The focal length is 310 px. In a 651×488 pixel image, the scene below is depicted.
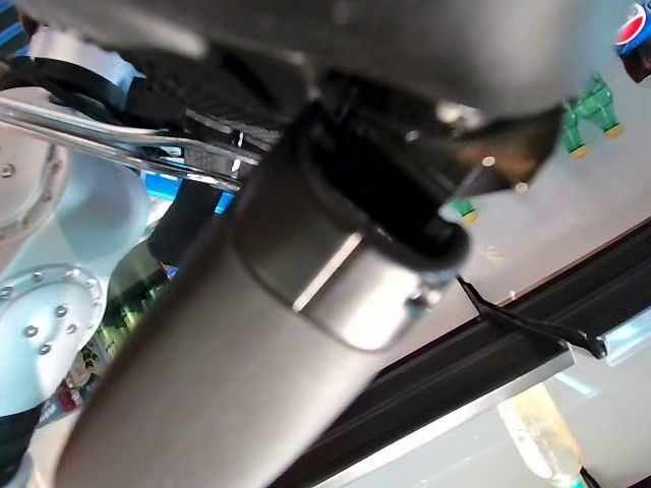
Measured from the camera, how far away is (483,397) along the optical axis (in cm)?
35.1

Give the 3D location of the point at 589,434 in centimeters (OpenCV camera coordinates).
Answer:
(49.7, 33.2, 57.1)

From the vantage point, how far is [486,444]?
61.0cm

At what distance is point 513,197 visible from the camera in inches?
23.73

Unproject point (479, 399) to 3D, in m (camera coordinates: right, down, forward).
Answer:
(0.174, 0.160, 0.351)

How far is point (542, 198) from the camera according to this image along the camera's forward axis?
59.0cm

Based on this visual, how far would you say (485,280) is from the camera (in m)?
0.603

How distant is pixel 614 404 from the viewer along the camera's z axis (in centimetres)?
56.6

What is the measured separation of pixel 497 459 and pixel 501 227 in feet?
1.509

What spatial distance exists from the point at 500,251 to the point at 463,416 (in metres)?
0.364

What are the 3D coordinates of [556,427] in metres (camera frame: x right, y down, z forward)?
(0.279, 0.205, 0.369)

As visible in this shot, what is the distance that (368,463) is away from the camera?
1.211 feet

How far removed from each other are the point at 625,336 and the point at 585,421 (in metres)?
0.401

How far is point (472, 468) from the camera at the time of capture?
24.17 inches

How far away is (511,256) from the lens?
1.954 ft

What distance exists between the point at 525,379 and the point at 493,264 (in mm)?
304

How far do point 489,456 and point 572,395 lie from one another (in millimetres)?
197
